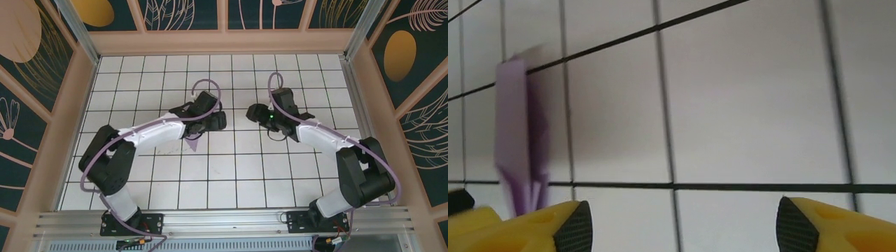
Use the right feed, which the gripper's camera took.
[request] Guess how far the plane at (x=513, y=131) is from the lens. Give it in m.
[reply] About 0.319m
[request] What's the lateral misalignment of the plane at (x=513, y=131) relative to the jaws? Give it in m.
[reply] 0.158m to the left
